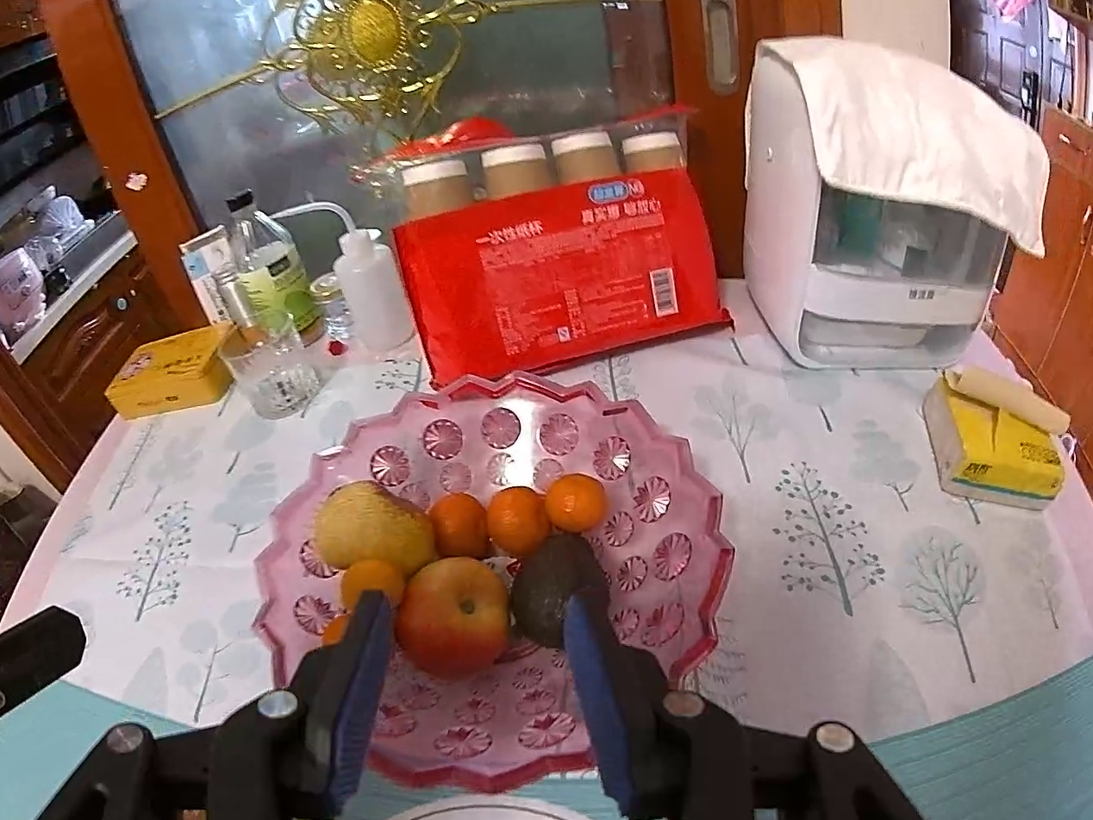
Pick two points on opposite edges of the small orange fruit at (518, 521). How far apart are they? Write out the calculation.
True size: about 3.8 cm
Edge pixels: (488, 529), (545, 514)
Apparent size = sqrt((545 - 488)^2 + (529 - 514)^2) = 59 px
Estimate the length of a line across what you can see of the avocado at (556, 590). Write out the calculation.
True size: about 5.8 cm
Edge pixels: (514, 624), (596, 559)
Apparent size = sqrt((596 - 514)^2 + (624 - 559)^2) = 105 px
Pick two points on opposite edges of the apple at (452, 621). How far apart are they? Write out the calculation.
True size: about 7.0 cm
Edge pixels: (452, 557), (452, 679)
Apparent size = 679 - 557 = 122 px
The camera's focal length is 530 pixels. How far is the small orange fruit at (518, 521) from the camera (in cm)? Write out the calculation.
Distance = focal length * true size / apparent size = 530 * 3.8 / 59 = 34.1 cm
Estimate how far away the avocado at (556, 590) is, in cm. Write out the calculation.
Distance = focal length * true size / apparent size = 530 * 5.8 / 105 = 29.3 cm
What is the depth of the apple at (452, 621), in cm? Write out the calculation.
Distance = focal length * true size / apparent size = 530 * 7.0 / 122 = 30.4 cm
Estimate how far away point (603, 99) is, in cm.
46.1
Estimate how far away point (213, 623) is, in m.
0.36
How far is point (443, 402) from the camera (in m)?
0.39
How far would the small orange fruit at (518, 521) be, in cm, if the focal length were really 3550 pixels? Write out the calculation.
Distance = focal length * true size / apparent size = 3550 * 3.8 / 59 = 228.6 cm
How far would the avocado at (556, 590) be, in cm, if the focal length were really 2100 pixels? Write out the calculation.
Distance = focal length * true size / apparent size = 2100 * 5.8 / 105 = 116.0 cm
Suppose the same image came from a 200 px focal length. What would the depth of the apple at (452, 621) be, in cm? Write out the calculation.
Distance = focal length * true size / apparent size = 200 * 7.0 / 122 = 11.5 cm
